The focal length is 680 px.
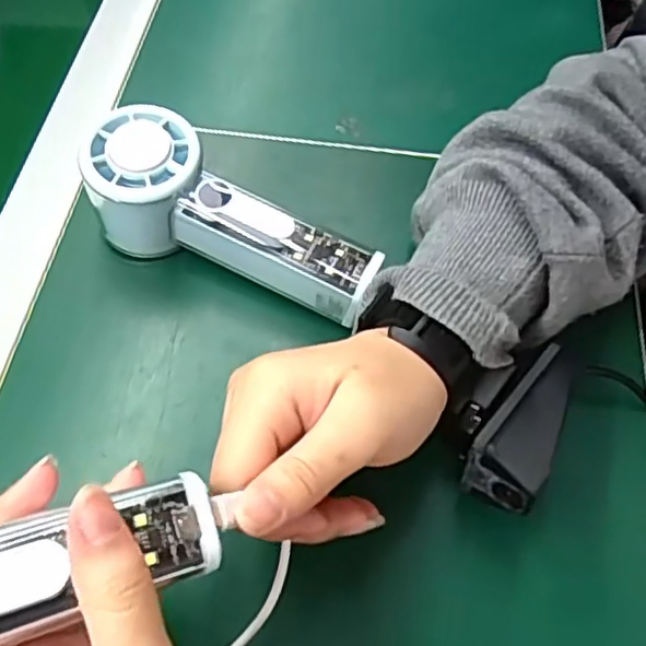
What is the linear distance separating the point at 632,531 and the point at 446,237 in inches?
5.74

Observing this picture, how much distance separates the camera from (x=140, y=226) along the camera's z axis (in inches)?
13.19

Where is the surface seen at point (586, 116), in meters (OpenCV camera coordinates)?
(0.117, -0.094, 0.316)

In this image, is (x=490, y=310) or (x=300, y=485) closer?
(x=300, y=485)

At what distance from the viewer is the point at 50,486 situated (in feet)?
0.702

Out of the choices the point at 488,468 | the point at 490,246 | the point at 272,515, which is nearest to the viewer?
the point at 272,515

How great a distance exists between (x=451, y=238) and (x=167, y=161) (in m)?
0.134

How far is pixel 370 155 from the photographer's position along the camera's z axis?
1.302 ft

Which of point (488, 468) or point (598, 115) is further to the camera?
point (598, 115)

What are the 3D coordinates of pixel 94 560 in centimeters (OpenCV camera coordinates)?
(-5.8, 6.0, 17.0)

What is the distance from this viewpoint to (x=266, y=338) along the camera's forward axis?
33.5 cm

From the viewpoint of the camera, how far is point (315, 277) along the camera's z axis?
0.311 meters

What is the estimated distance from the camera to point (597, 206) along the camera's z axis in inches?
11.92

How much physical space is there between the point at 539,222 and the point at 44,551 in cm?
22.2

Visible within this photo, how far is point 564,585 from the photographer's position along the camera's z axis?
0.296m

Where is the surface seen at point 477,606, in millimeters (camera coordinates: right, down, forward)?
(61, 114, 291)

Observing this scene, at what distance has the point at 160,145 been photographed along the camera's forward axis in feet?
1.017

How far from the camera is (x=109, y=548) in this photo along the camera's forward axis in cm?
17.2

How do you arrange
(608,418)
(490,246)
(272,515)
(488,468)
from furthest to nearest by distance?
(608,418), (490,246), (488,468), (272,515)

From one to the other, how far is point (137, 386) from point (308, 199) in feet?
0.473

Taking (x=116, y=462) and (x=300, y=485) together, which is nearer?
(x=300, y=485)

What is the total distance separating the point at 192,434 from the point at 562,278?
172 millimetres

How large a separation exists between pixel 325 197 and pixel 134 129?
118 mm
